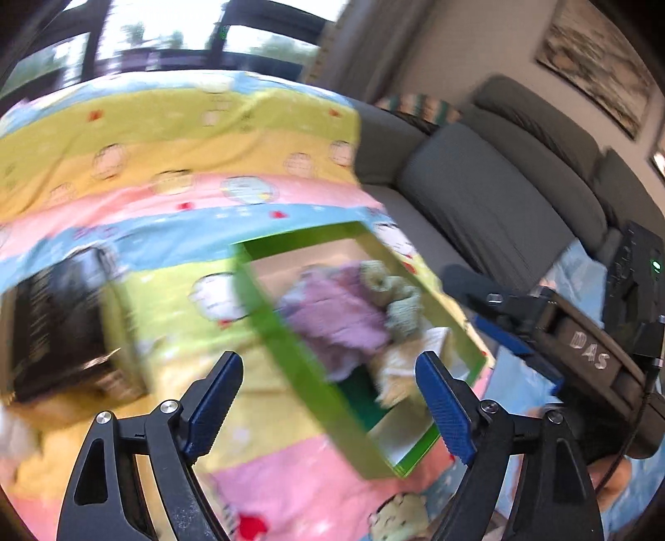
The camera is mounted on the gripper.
> What distance separates the green box @ (316, 371) from the camera, in inches? Tell me briefly.
Roughly 7.6 in from the viewpoint.
> hey which is further back, the green knitted cloth @ (399, 304) or the pale yellow cloth @ (399, 371)
Tell me briefly.
The green knitted cloth is further away.
> What distance separates the purple cloth @ (337, 316) from the camera, in inches? Tell me briefly.
It's about 9.4 in away.
> Which is farther out, the colourful cartoon blanket @ (175, 196) or the grey sofa @ (499, 196)? Tell me briefly.
That would be the grey sofa.
> Point (248, 353) closer than point (277, 97)? (yes/no)
yes
> At what distance from the camera does point (378, 170) appear, in inches? Tell me briefly.
Close to 29.4 in.
> When you look at this picture and think about how far things are from the camera, which would you say is nearer, point (155, 333) or point (167, 244)? Tell me briefly.
Point (155, 333) is nearer.
> how far away is point (195, 362) from the camera in this shot
(in inches) Tell me briefly.
Looks like 8.9 in.
